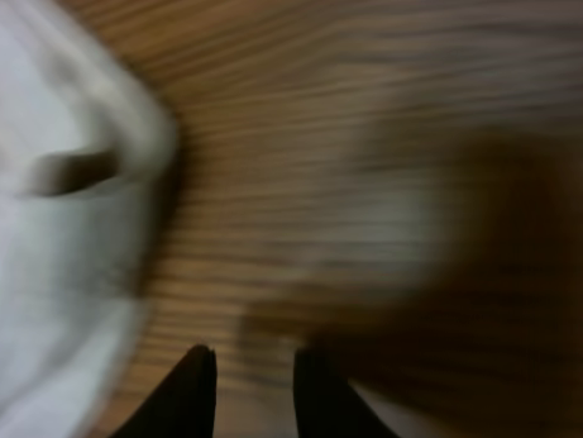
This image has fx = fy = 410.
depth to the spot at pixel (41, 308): 13.1 cm
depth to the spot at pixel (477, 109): 8.5 cm
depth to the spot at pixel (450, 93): 8.6 cm
